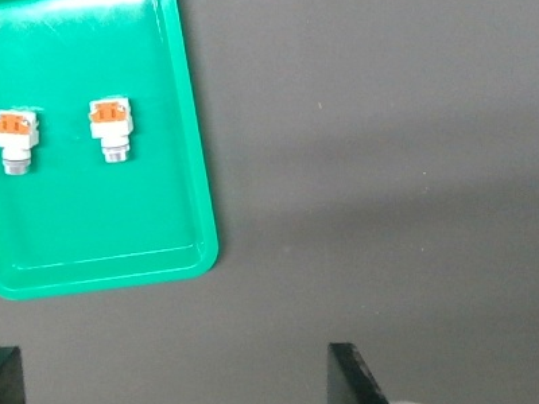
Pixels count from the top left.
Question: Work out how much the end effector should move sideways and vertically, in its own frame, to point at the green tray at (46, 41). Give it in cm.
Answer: 15.5 cm left, 17.2 cm up.

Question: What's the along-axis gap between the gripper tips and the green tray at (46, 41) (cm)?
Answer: 37.6 cm.

